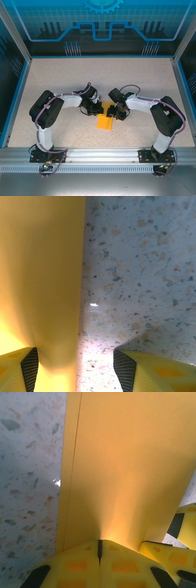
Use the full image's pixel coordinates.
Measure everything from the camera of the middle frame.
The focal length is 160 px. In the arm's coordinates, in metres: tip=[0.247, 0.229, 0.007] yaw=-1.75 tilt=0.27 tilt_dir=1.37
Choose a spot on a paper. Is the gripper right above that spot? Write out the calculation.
Paper: pixel (18, 257)
Going straight down, the gripper lands at: (79, 352)
Offset right in the image ≈ -0.028 m
Offset up in the image ≈ 0.056 m
Image right, in the arm's axes = (cos(yaw), sin(yaw)) = (cos(-1.75), sin(-1.75)) = (-0.178, -0.984)
Image up, in the arm's axes = (-sin(yaw), cos(yaw)) = (0.984, -0.178)
Move = offset right × image right + offset up × image up = -0.028 × (-0.178, -0.984) + 0.056 × (0.984, -0.178) = (0.060, 0.018) m
Goal = tip + move = (0.247, 0.229) + (0.060, 0.018) = (0.307, 0.247) m
Distance to move = √(0.060² + 0.018²) = 0.063 m
Lined up (within 0.02 m)? 0.063 ≥ 0.02, so no
